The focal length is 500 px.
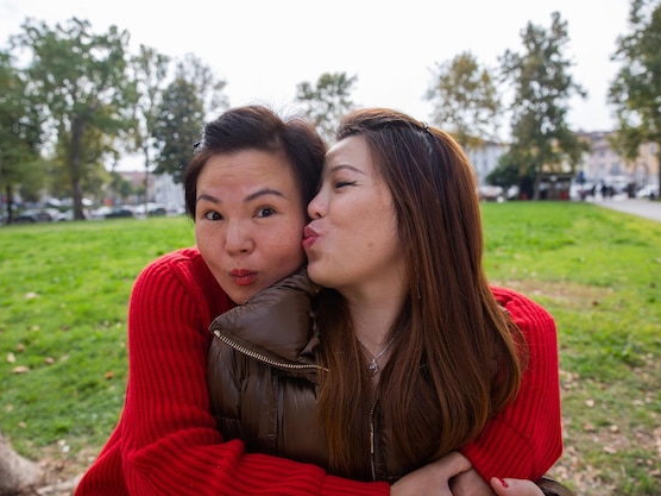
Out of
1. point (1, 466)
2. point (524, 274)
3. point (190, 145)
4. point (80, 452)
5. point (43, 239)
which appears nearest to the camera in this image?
point (190, 145)

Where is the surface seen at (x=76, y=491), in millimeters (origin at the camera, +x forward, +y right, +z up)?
(1952, -1009, -969)

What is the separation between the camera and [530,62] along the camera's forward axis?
40061 millimetres

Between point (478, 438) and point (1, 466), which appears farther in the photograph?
point (1, 466)

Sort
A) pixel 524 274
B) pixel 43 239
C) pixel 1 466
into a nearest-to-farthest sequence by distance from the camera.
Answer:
pixel 1 466
pixel 524 274
pixel 43 239

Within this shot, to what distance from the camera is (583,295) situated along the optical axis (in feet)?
25.1

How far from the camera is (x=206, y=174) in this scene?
184 centimetres

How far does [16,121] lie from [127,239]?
93.5 feet

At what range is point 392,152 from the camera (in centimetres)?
171

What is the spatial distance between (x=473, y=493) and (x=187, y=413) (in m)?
0.96

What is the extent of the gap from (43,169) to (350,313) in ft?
146

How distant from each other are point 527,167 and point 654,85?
33.0 feet

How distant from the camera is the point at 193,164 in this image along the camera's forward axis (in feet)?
6.33

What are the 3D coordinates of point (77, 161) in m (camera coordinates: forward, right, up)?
(40.06, -20.62, 7.09)

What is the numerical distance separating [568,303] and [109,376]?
611cm

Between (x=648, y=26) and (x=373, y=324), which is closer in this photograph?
(x=373, y=324)

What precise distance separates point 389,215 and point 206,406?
88 cm

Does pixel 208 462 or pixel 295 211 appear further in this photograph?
pixel 295 211

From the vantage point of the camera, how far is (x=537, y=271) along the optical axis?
9276 millimetres

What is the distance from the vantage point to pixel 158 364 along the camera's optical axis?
1632 mm

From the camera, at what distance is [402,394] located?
1.58 metres

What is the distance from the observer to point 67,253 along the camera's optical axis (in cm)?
1289

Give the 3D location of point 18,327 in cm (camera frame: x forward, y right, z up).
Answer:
(664, -424, -108)
